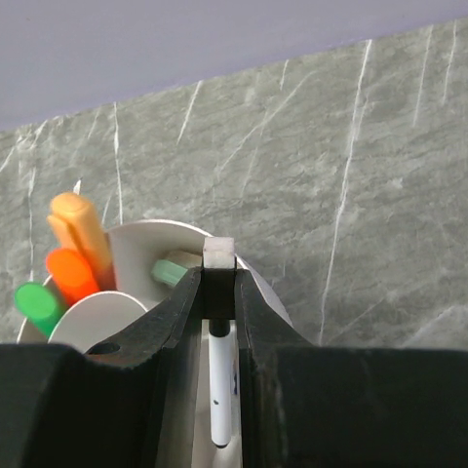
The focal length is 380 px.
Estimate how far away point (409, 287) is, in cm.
24.7
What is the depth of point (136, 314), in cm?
17.7
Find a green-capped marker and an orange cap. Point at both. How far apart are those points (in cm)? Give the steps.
Green-capped marker: at (37, 302), depth ≈ 17.7 cm
Orange cap: at (67, 267), depth ≈ 18.3 cm
Gap in the image plane ≈ 2.0 cm
Depth gap = 18.3 - 17.7 = 0.6 cm
Distance = √(gap in the image plane² + depth gap²) = √(2.0² + 0.6²) = 2.1 cm
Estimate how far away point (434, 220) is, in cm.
25.4
